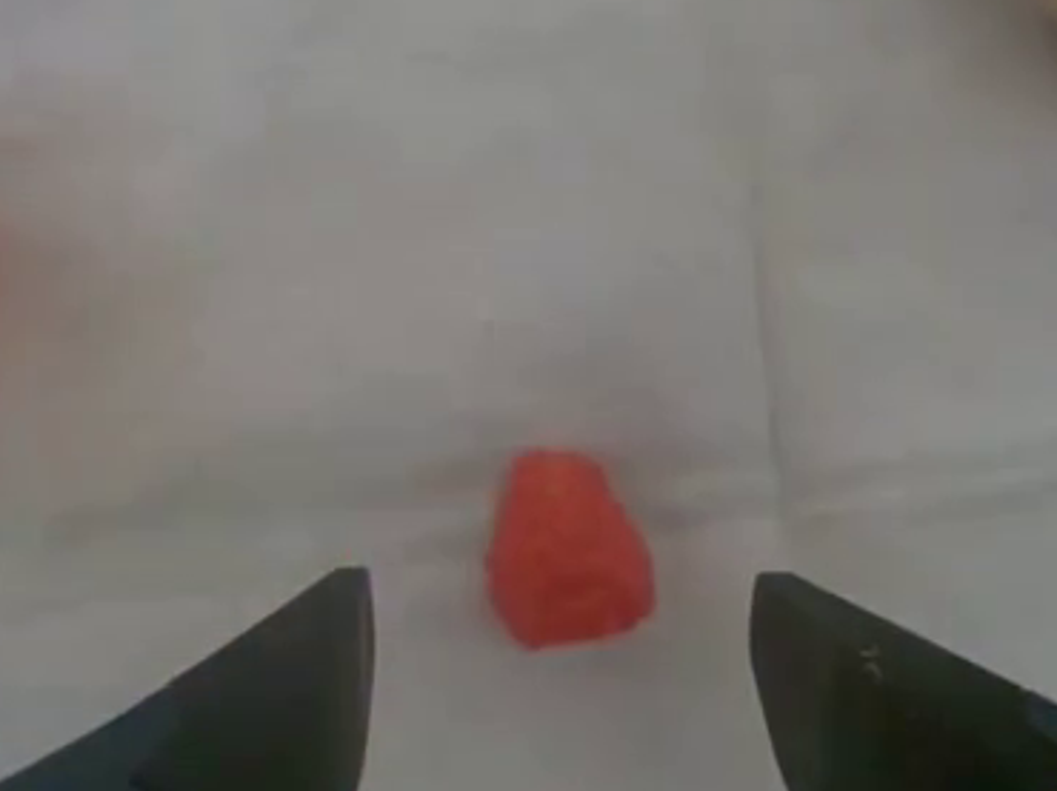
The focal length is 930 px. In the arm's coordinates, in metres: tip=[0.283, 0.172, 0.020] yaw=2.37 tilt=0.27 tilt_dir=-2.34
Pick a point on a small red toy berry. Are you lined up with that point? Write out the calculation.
Small red toy berry: pixel (569, 549)
Going straight down, the gripper lands at: (571, 594)
Offset right in the image: about 0.000 m
Offset up in the image: about 0.006 m
Image right, in the arm's axes = (cos(yaw), sin(yaw)) = (cos(2.37), sin(2.37)) = (-0.717, 0.697)
Image up, in the arm's axes = (-sin(yaw), cos(yaw)) = (-0.697, -0.717)
Move = offset right * image right + offset up * image up = 0.000 * (-0.717, 0.697) + 0.006 * (-0.697, -0.717) = (-0.004, -0.004) m
New position = tip + move = (0.283, 0.172) + (-0.004, -0.004) = (0.279, 0.168) m
Length of the move = sqrt((-0.004)^2 + (-0.004)^2) = 0.006 m
Lined up (within 0.02 m)? 0.006 < 0.02, so yes
